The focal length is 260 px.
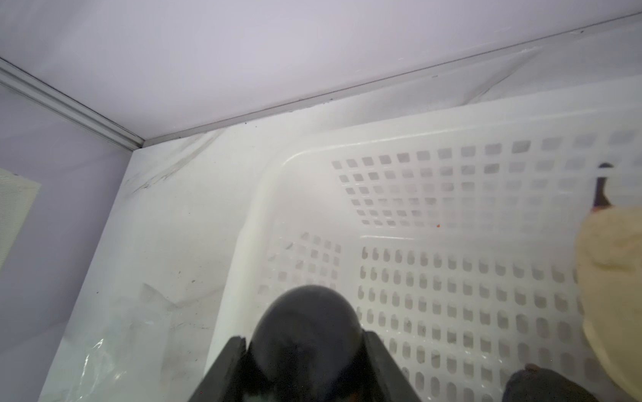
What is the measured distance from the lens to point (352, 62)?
29.6 centimetres

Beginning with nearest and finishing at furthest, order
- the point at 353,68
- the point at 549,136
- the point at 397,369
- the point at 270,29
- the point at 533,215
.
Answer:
the point at 397,369, the point at 549,136, the point at 533,215, the point at 270,29, the point at 353,68

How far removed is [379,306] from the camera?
218mm

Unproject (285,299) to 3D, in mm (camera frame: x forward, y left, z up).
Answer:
(87, 12, -31)

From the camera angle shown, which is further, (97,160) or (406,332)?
(97,160)

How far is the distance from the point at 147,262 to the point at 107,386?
16.2 cm

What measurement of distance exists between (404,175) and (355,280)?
10.7 centimetres

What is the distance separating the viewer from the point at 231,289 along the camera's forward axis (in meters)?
0.161

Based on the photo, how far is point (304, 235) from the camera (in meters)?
0.201

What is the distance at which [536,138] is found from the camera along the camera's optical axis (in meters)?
0.126

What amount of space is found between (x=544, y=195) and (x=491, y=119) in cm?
6.0

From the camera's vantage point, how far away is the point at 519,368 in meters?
0.171

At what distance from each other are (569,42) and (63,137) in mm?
759

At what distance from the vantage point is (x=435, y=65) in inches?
10.53

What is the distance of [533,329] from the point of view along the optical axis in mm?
174

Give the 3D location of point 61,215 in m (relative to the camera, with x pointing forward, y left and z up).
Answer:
(0.472, 0.519, -0.026)

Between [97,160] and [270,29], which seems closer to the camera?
[270,29]

